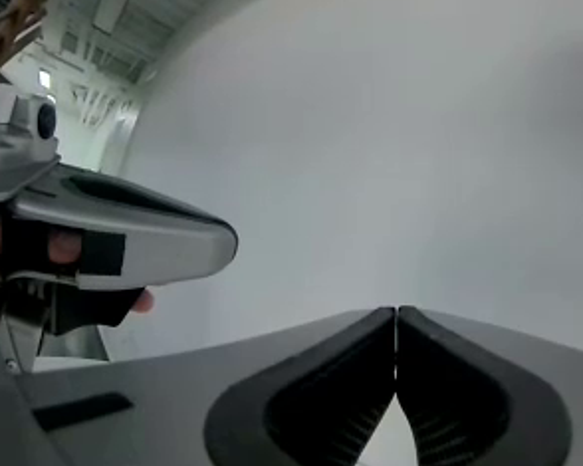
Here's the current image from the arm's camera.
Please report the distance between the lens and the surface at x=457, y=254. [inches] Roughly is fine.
Around 15 in.
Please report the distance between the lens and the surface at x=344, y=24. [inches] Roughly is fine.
Around 25 in.
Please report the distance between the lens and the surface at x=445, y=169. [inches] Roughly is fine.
Around 16 in.
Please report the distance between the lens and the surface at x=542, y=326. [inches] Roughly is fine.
Around 11 in.
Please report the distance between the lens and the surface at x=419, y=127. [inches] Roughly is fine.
Around 17 in.
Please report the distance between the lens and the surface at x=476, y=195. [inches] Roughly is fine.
Around 14 in.
